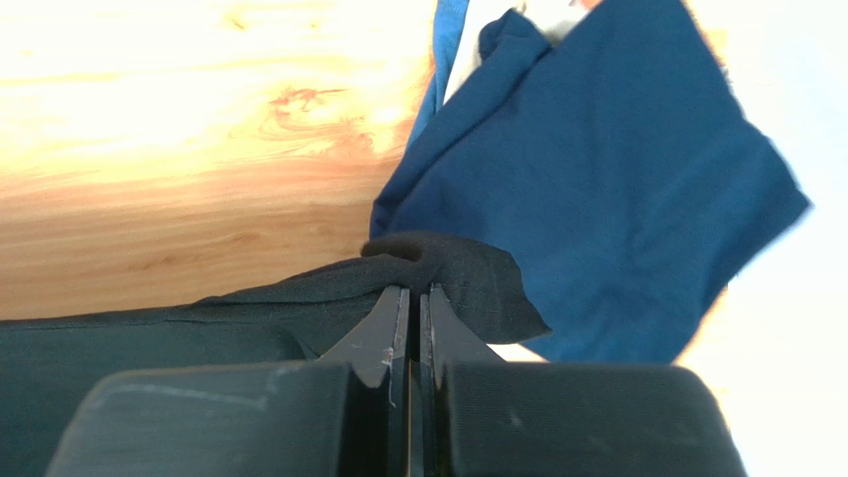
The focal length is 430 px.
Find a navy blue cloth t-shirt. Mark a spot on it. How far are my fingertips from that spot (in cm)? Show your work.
Where the fingertips would meet: pixel (416, 286), depth ≈ 14.9 cm
Navy blue cloth t-shirt: pixel (617, 179), depth ≈ 27.0 cm
Forward = object depth - fingertip depth = 27.0 - 14.9 = 12.1 cm
Right of the fingertips ≈ 12.7 cm
Down from the fingertips ≈ -5.4 cm
Straight-line distance = √(forward² + right² + down²) = √(12.1² + 12.7² + (-5.4)²) = 18.4 cm
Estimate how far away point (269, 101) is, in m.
0.327
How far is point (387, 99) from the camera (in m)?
0.335
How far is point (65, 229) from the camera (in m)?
0.326
